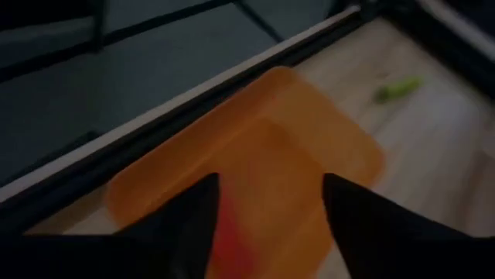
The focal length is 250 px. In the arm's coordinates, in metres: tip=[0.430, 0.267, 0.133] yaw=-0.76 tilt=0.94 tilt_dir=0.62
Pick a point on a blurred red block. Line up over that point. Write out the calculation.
Blurred red block: at (230, 242)
Spot straight below the gripper: (226, 241)
Gap right in the image ≈ 0.004 m
Gap up in the image ≈ -0.001 m
Image right, in the arm's axes = (cos(yaw), sin(yaw)) = (cos(-0.76), sin(-0.76)) = (0.725, -0.689)
Image up, in the arm's axes = (-sin(yaw), cos(yaw)) = (0.689, 0.725)
Move = gap right · image right + gap up · image up = 0.004 · (0.725, -0.689) + (-0.001) · (0.689, 0.725) = (0.002, -0.003) m
New position = tip + move = (0.430, 0.267) + (0.002, -0.003) = (0.432, 0.264) m
Distance to move = √(0.002² + (-0.003)²) = 0.004 m
Lined up already (within 0.02 m)? 0.004 < 0.02, so yes
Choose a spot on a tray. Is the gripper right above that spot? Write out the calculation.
Tray: at (309, 156)
Spot straight below the gripper: (226, 241)
Gap right in the image ≈ 0.083 m
Gap up in the image ≈ 0.087 m
Image right, in the arm's axes = (cos(yaw), sin(yaw)) = (cos(-0.76), sin(-0.76)) = (0.725, -0.689)
Image up, in the arm's axes = (-sin(yaw), cos(yaw)) = (0.689, 0.725)
Move = gap right · image right + gap up · image up = 0.083 · (0.725, -0.689) + 0.087 · (0.689, 0.725) = (0.120, 0.006) m
New position = tip + move = (0.430, 0.267) + (0.120, 0.006) = (0.550, 0.273) m
Distance to move = √(0.120² + 0.006²) = 0.120 m
Lined up (within 0.02 m)? 0.120 ≥ 0.02, so no
